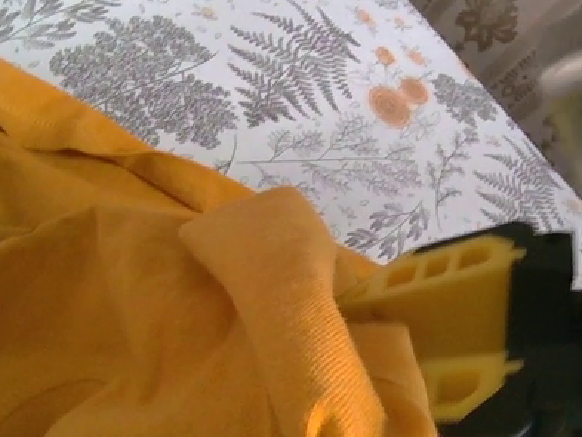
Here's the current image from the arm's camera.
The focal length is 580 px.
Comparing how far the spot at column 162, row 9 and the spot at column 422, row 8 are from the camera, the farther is the spot at column 422, row 8.
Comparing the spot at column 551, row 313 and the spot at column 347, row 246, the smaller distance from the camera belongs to the spot at column 551, row 313.
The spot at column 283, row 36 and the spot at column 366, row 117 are ninety millimetres apart.
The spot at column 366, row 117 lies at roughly four hundred fifty-six millimetres from the camera.
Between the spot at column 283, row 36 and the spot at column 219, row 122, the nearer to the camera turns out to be the spot at column 219, row 122.
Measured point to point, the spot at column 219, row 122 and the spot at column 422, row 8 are three hundred forty-six millimetres apart.
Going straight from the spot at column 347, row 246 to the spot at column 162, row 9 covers two hundred eight millimetres.
